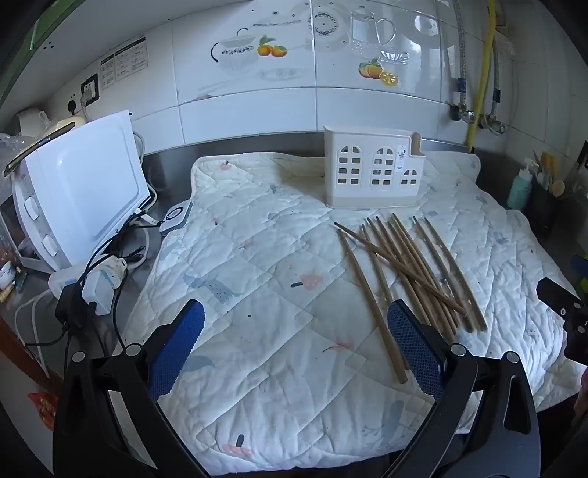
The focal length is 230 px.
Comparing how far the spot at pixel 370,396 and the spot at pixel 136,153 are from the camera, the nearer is the spot at pixel 370,396.
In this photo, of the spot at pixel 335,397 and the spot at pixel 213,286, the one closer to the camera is the spot at pixel 335,397.
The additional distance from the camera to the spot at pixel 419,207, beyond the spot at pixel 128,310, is 17.3 cm.
